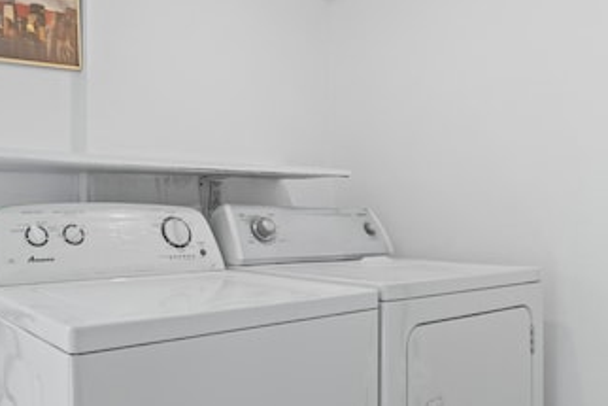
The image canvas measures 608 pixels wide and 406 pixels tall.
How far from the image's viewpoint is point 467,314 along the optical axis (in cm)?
152

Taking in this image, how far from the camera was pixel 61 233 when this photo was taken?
4.59ft

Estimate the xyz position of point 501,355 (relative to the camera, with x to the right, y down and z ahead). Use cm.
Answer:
(52, 42, 163)

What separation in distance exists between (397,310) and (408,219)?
100cm

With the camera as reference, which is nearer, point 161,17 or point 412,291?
point 412,291

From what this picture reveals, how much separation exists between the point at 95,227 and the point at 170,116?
2.11 ft

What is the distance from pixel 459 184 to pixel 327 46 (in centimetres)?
91

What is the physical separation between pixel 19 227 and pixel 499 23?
5.59ft

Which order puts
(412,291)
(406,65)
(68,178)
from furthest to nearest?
(406,65)
(68,178)
(412,291)

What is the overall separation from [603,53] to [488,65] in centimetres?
35

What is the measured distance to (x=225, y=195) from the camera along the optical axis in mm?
2162

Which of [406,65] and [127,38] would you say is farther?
[406,65]

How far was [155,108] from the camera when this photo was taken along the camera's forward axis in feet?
6.35

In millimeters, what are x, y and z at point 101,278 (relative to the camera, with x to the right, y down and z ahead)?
(-550, 204, 1418)

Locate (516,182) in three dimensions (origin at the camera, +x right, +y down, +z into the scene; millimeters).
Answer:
(683, -66, 2014)

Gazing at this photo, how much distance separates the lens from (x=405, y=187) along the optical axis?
231 centimetres

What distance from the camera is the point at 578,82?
1890 mm

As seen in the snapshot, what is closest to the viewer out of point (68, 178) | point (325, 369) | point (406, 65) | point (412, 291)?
point (325, 369)

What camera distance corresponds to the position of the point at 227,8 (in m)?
2.19

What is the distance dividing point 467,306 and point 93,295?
0.95 m

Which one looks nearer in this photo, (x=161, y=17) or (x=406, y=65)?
(x=161, y=17)

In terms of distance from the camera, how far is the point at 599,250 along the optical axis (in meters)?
1.83

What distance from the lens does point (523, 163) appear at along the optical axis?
78.7 inches
